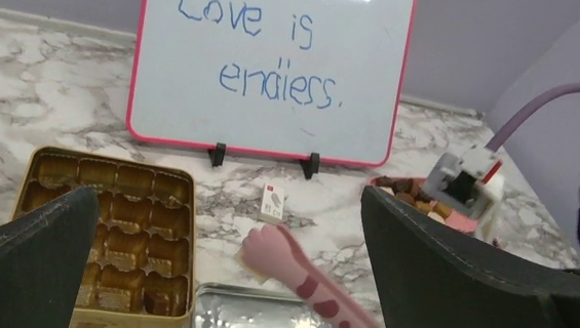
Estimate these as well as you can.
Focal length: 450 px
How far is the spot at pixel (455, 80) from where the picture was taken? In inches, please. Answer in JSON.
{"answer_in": 39.9}
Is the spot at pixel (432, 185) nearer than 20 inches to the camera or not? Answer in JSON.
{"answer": true}
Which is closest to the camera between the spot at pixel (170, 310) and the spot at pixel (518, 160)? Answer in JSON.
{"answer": "spot at pixel (170, 310)"}
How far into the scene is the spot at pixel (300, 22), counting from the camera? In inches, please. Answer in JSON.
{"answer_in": 25.1}
